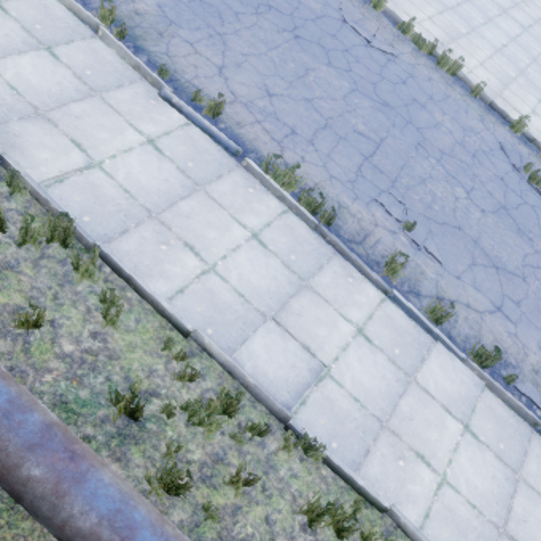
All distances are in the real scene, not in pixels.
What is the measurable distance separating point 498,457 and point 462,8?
16186 millimetres

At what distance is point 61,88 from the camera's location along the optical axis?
7.54 m

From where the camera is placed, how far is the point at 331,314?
709cm

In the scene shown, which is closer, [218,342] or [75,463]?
[75,463]

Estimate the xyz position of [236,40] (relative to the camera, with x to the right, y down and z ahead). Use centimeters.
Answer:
(-65, -416, 1054)

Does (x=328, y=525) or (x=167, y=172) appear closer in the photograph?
(x=328, y=525)

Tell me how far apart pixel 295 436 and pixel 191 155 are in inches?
179

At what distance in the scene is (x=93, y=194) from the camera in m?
6.57

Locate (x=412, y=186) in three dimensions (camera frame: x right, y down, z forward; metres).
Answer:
(2.70, -1.48, 10.21)

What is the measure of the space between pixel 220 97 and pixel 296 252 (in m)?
2.81

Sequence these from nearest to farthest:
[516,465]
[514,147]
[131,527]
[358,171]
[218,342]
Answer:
[131,527], [218,342], [516,465], [358,171], [514,147]

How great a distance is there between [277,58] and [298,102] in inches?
49.8

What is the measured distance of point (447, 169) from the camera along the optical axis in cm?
1129

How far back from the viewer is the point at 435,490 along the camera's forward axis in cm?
595

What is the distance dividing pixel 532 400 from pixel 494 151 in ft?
23.1

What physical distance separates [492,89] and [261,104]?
8.73m

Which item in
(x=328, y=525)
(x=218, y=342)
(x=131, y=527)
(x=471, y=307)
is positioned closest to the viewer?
(x=131, y=527)

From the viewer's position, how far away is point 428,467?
614cm

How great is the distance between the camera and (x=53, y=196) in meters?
6.28

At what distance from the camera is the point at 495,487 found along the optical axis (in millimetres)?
6409

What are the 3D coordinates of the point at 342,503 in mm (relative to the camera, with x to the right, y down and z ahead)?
(758, 2430, 4953)

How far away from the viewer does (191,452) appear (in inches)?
195
